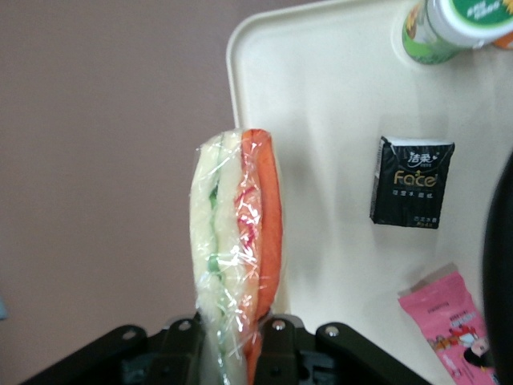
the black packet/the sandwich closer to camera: the sandwich
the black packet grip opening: 5.4 cm
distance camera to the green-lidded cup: 17.5 cm
